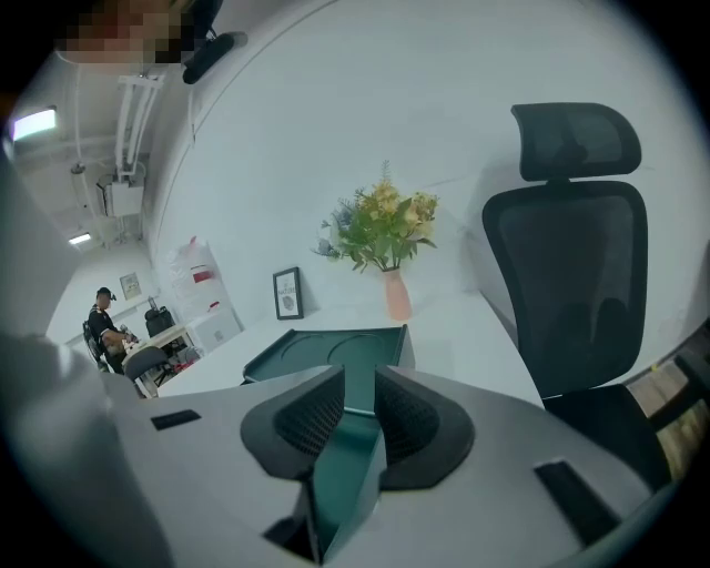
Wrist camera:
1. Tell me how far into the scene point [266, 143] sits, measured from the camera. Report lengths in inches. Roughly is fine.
approximately 21 inches
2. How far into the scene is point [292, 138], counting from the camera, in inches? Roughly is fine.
approximately 19 inches
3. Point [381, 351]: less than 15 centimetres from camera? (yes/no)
no
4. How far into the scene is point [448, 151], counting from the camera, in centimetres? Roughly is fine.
approximately 34 centimetres
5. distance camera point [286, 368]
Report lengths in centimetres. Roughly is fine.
approximately 22 centimetres
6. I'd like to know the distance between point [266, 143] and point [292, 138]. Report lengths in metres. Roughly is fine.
approximately 0.15 metres
